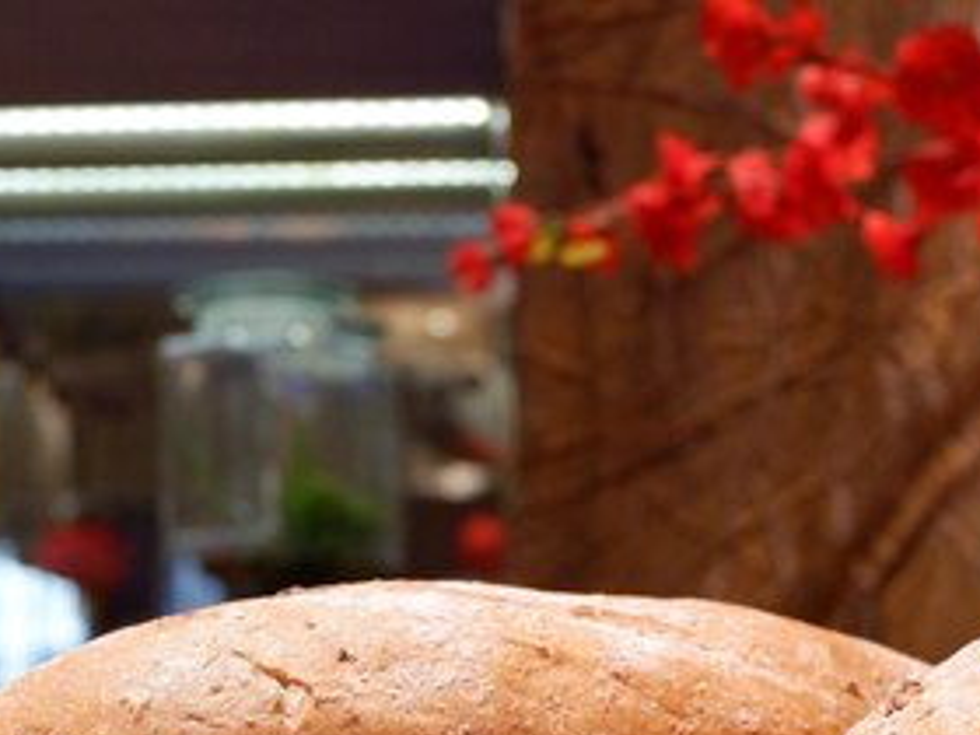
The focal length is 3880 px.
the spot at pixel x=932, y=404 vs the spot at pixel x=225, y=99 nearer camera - The spot at pixel x=932, y=404
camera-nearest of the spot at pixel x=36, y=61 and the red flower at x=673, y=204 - The red flower at x=673, y=204
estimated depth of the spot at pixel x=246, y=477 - 1.67m
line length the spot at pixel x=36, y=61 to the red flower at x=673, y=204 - 0.49m
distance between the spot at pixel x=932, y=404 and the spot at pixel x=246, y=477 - 0.37m
